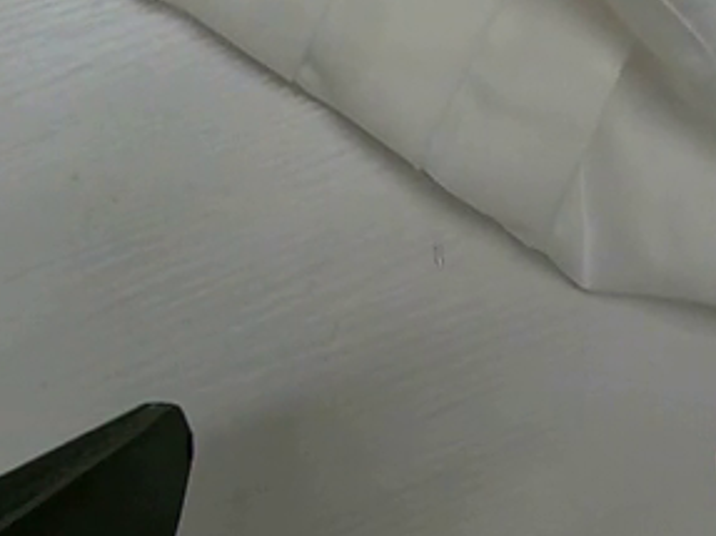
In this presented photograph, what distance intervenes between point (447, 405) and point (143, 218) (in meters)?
0.109

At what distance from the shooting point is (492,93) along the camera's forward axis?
304 millimetres

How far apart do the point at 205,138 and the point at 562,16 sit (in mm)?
116

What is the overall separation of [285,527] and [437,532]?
50 millimetres

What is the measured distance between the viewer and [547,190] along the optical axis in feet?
1.019

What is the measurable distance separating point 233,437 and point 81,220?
7.7 centimetres

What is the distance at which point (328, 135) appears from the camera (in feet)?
0.973

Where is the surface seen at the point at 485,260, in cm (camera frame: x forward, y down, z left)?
(31.0, -0.2, -4.1)

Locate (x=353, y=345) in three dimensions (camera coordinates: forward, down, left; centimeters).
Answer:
(30.6, 2.4, 0.1)

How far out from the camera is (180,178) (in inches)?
11.44

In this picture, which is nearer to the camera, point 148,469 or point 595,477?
point 148,469

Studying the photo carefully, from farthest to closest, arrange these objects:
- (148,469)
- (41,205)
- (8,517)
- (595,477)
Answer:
(595,477)
(41,205)
(148,469)
(8,517)

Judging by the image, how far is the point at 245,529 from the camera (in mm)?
306

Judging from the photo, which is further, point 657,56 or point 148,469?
point 657,56

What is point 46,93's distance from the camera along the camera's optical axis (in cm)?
28.2

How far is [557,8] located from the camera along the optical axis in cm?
30.5

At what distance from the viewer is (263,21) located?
0.289 m

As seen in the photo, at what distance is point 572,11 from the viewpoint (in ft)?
1.003

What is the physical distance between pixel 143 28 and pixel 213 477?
5.19 inches

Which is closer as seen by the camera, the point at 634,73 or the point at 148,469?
the point at 148,469

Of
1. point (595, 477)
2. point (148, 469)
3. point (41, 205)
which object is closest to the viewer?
point (148, 469)

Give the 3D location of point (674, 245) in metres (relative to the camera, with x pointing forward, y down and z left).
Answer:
(0.321, -0.008, -0.107)

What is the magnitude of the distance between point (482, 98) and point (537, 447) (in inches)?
4.55
